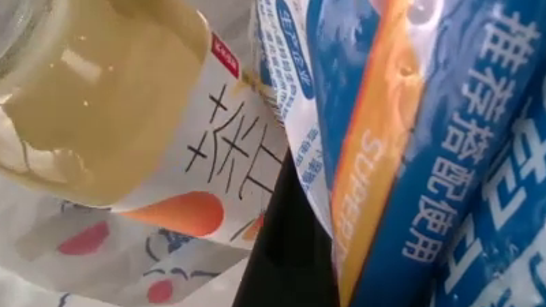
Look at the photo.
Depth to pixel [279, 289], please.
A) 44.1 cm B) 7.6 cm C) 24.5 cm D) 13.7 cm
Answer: B
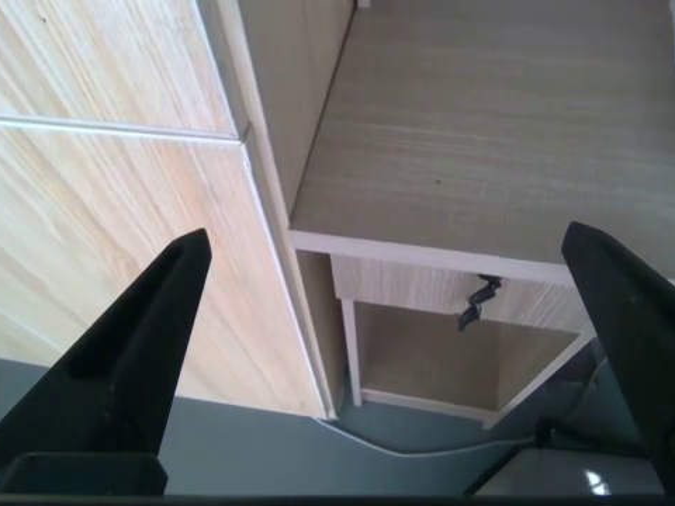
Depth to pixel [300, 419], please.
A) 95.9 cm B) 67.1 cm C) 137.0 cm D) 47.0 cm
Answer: A
